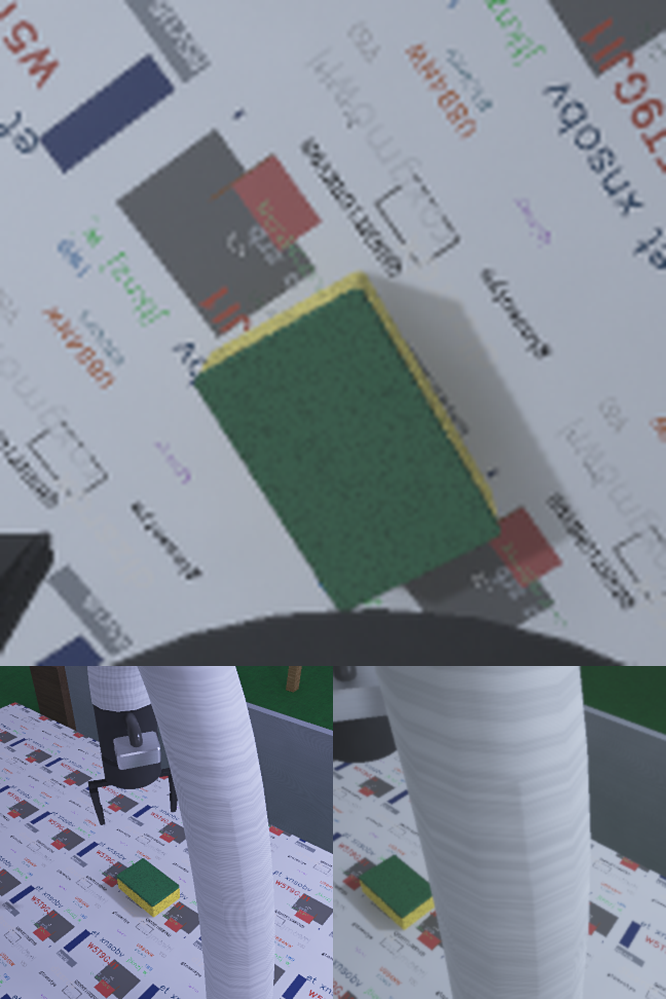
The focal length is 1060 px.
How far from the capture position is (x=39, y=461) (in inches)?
15.49

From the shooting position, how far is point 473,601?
39.9cm

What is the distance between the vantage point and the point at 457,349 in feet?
1.23

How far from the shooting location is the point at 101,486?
1.295 feet

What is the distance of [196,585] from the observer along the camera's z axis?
0.40m
